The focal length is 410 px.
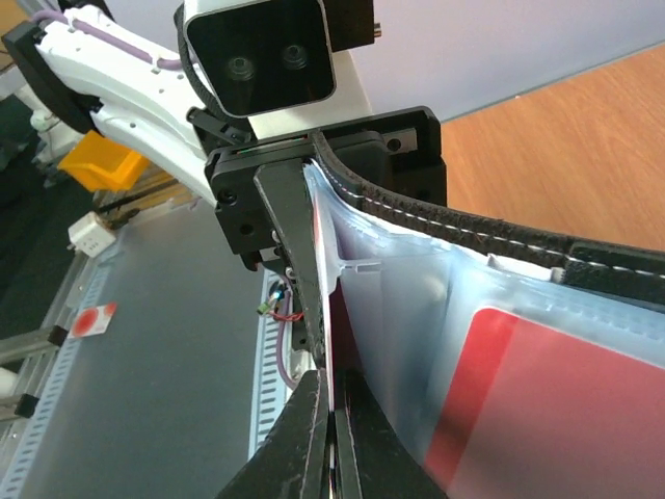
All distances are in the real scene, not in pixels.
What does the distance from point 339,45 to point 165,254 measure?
0.643m

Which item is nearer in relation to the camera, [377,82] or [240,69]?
[240,69]

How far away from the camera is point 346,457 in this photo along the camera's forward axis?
0.062m

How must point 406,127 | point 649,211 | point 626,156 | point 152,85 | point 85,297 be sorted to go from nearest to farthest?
point 406,127 → point 152,85 → point 649,211 → point 626,156 → point 85,297

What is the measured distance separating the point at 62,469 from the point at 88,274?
360 mm

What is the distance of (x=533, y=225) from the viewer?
457 mm

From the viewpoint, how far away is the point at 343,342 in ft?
0.319

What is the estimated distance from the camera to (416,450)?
0.100 meters

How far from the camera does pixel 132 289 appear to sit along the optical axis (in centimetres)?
68.1

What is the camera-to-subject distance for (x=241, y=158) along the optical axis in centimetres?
16.4

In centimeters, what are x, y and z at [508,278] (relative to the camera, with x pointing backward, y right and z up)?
(-7.1, 3.1, -0.6)

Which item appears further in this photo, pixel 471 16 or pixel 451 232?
pixel 471 16

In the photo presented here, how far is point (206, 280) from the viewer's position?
620 mm

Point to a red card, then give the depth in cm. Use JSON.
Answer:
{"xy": [541, 405], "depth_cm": 7.5}

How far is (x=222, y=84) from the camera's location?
0.131 m

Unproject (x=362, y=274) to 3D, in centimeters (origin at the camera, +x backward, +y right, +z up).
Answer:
(-9.3, 0.7, -0.6)

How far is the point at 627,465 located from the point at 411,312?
4.7 centimetres

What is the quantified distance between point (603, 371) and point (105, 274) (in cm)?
81.2
